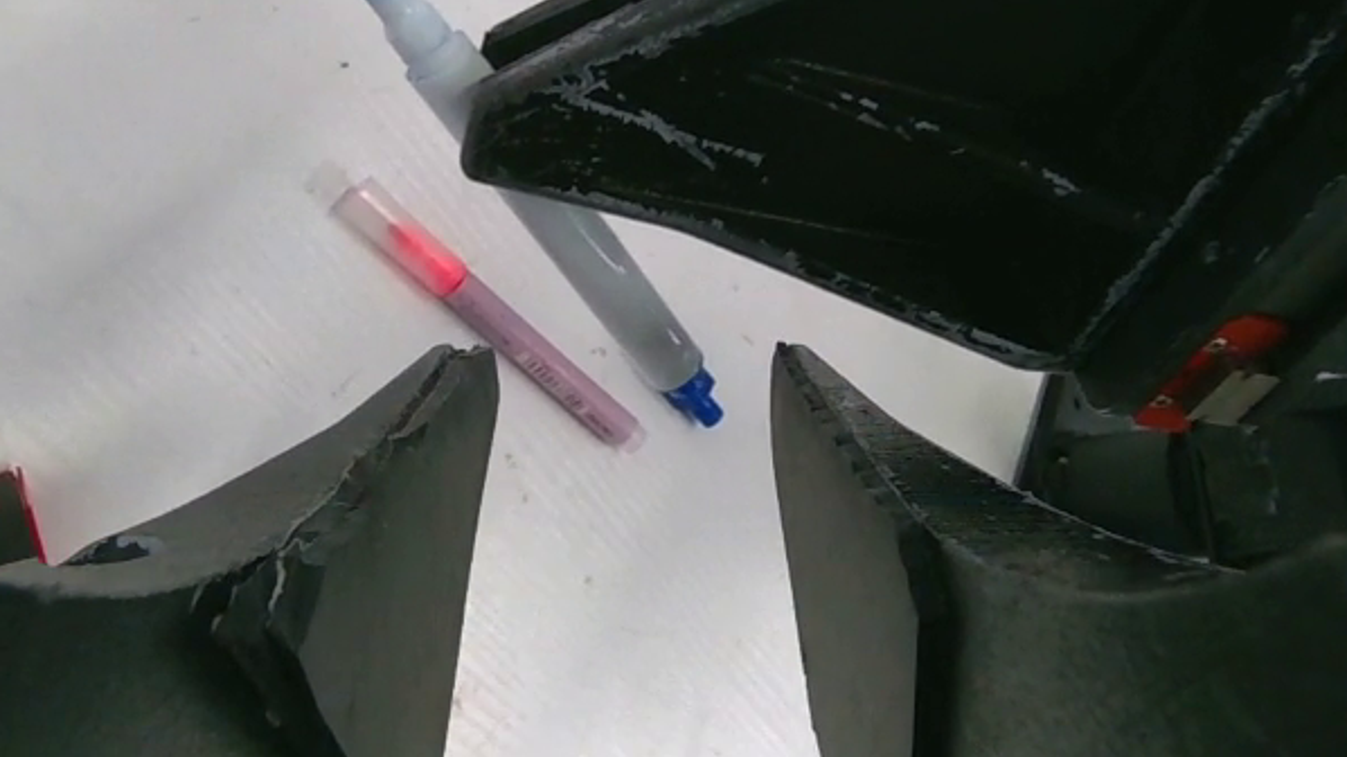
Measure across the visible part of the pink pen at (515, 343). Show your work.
True span ≈ 12.1 cm
Edge pixels: (344, 188), (631, 448)
Span in pixels = √((631 - 344)² + (448 - 188)²) = 387 px
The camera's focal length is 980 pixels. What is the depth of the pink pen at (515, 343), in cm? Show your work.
Distance = focal length × true span / span in pixels = 980 × 12.1 / 387 = 30.6 cm
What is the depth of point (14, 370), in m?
0.215
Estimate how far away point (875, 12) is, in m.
0.107
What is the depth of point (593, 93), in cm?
11.5
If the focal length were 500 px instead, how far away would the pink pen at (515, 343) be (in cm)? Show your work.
Distance = focal length × true span / span in pixels = 500 × 12.1 / 387 = 15.6 cm
